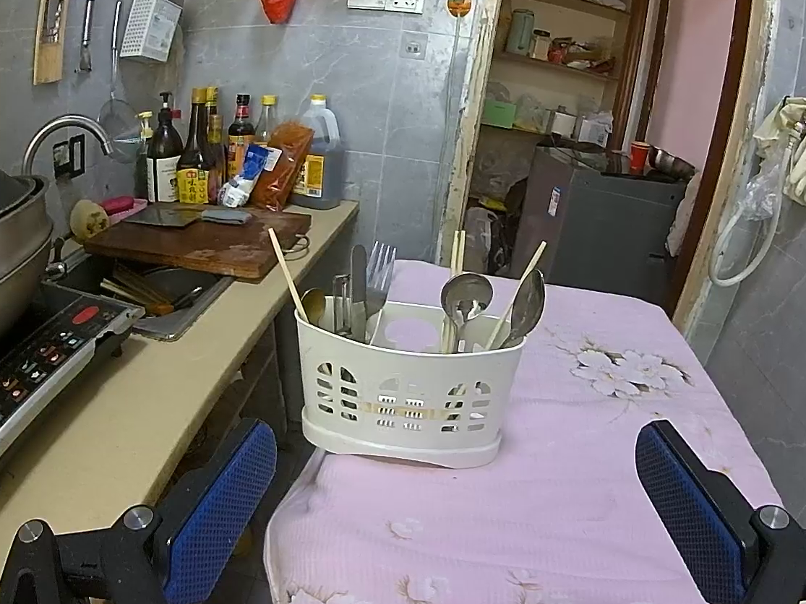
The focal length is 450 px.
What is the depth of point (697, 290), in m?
1.140
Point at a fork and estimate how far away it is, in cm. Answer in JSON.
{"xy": [381, 265], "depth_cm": 39.4}
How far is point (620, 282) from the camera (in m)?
1.532
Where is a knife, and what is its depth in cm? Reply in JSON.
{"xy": [356, 311], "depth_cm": 37.1}
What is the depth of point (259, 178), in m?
0.867
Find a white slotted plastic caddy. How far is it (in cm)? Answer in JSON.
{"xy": [436, 408], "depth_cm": 35.3}
